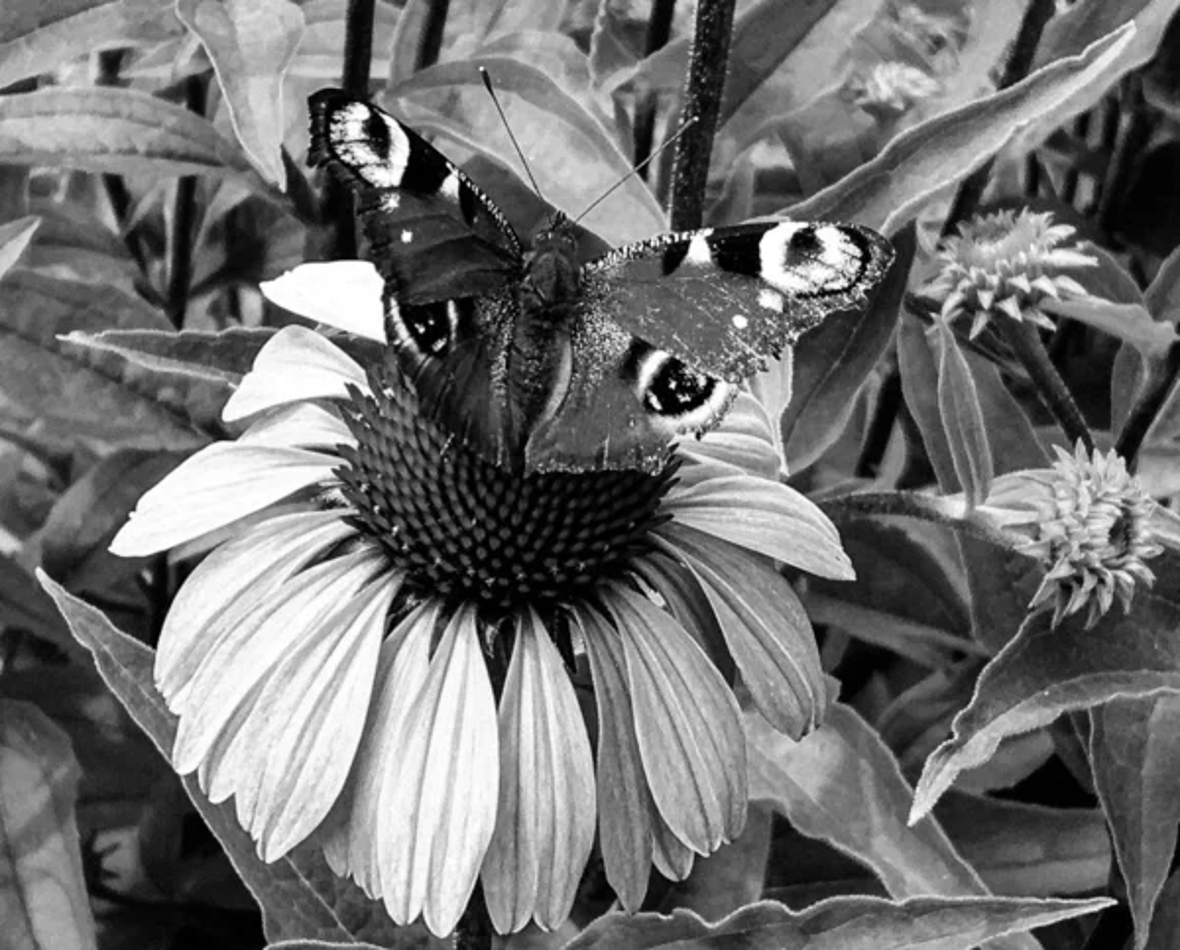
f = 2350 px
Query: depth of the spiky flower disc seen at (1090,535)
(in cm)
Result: 26.5 centimetres
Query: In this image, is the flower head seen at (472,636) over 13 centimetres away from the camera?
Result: Yes
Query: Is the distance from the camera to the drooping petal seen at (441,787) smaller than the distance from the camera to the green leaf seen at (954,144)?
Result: Yes
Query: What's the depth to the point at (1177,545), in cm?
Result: 27.2 centimetres
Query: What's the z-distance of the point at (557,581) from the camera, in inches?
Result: 10.0 inches
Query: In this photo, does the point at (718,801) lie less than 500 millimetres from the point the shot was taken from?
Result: Yes
